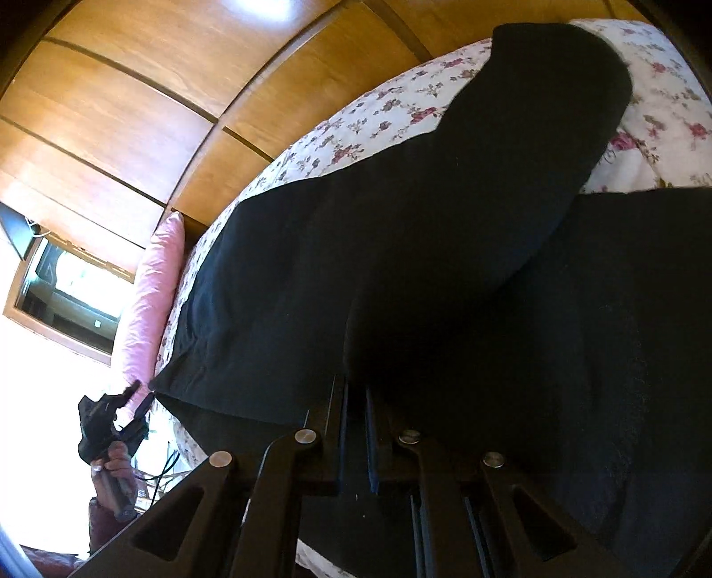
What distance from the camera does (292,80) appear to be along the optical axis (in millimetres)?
311

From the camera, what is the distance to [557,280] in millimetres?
97

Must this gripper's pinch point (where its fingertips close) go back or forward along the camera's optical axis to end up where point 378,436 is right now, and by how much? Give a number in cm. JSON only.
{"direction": "back", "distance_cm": 4.7}

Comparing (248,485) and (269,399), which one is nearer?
(248,485)

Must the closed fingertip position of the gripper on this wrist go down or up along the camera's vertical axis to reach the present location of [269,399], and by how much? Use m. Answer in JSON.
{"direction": "down", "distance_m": 0.030}

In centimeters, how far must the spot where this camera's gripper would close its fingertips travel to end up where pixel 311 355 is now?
5.3

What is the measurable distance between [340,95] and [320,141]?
108 mm

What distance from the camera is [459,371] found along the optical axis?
0.382 feet

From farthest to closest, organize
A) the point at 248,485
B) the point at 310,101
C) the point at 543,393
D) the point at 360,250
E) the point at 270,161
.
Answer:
the point at 270,161 > the point at 310,101 > the point at 360,250 > the point at 543,393 > the point at 248,485

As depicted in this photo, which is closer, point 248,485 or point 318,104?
point 248,485

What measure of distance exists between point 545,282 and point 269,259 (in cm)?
22.2

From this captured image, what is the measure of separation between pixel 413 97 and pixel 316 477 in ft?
1.066

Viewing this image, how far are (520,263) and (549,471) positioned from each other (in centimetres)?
9.3

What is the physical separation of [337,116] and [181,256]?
65.7 cm

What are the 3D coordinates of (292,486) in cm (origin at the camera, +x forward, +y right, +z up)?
(5.8, -1.6, -4.6)

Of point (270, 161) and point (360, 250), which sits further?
point (270, 161)

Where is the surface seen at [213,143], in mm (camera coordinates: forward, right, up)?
(424, -286, 332)

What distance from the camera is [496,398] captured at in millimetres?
102

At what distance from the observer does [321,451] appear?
7.7 centimetres

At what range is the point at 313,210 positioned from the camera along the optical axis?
233mm

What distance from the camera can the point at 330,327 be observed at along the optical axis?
0.169 metres

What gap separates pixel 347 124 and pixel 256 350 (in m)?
0.292

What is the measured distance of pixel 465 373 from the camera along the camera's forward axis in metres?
0.115

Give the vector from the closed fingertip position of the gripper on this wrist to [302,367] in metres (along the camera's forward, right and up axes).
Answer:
(0.045, -0.036, -0.002)

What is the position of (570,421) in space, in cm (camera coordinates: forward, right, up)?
(7.5, 8.4, -4.4)

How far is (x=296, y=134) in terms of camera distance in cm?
41.4

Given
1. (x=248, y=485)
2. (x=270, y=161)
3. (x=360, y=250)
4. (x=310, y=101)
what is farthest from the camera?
(x=270, y=161)
